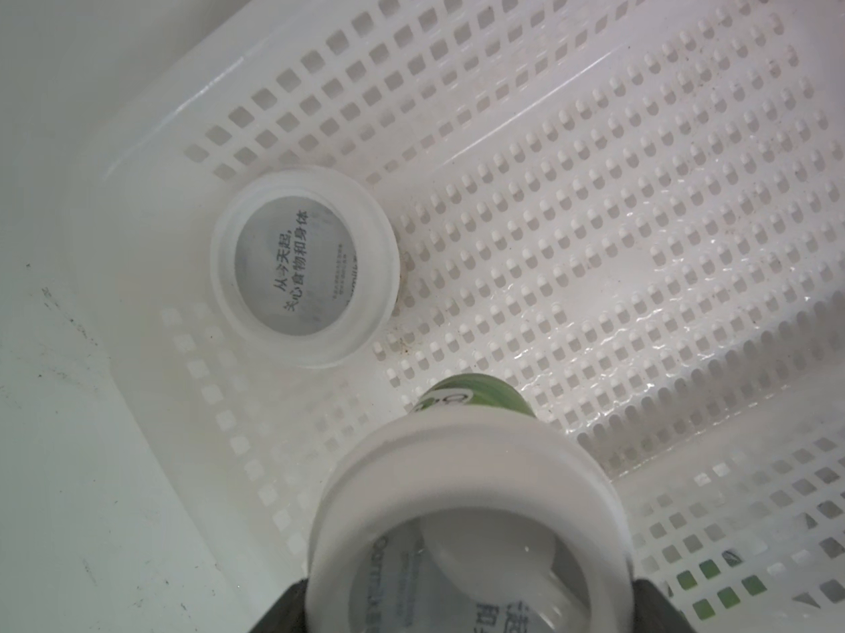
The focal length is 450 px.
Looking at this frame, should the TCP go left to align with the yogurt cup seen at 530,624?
Nope.
